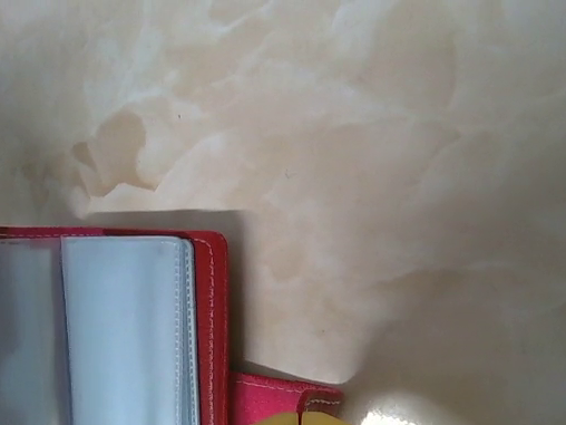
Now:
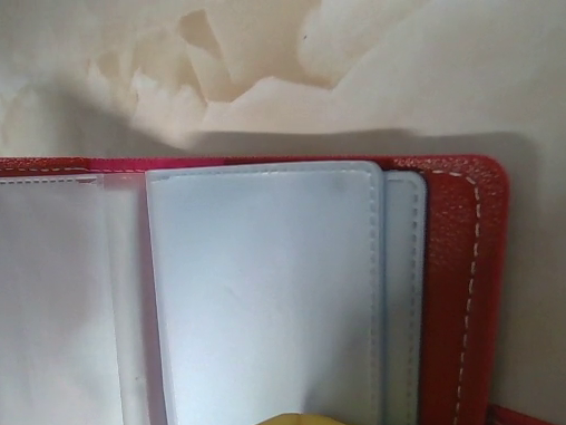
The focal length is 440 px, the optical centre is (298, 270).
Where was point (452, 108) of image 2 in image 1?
[208, 201]
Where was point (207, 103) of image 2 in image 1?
[90, 197]
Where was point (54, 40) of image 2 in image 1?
out of view
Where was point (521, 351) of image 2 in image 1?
[254, 330]
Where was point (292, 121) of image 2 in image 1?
[136, 208]
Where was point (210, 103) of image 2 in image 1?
[91, 197]
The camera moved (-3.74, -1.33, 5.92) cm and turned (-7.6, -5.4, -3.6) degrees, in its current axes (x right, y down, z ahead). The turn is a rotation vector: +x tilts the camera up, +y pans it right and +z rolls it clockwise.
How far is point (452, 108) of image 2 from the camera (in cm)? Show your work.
Same point in image 1: (208, 201)
Lens distortion: small
Corrected for the turn = (208, 201) rotated by (7.6, 5.4, 3.6) degrees = (255, 137)
Parallax in x = 255 - 452 = -197 px
Pixels from centre = 255 - 298 = -43 px
Depth = (focal length · move right - pixels from centre · move ahead) / parallax = (440 · (-3.74) - (-43) · 5.92) / (-197) = (-1645.6 - (-254.56)) / (-197) = -1391.04 / (-197) = 7.1 cm
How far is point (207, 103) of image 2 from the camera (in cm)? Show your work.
Same point in image 1: (90, 197)
Lens distortion: small
Corrected for the turn = (90, 197) rotated by (7.6, 5.4, 3.6) degrees = (140, 128)
Parallax in x = 140 - 207 = -67 px
Pixels from centre = 140 - 298 = -158 px
Depth = (focal length · move right - pixels from centre · move ahead) / parallax = (440 · (-3.74) - (-158) · 5.92) / (-67) = (-1645.6 - (-935.36)) / (-67) = -710.24 / (-67) = 10.6 cm
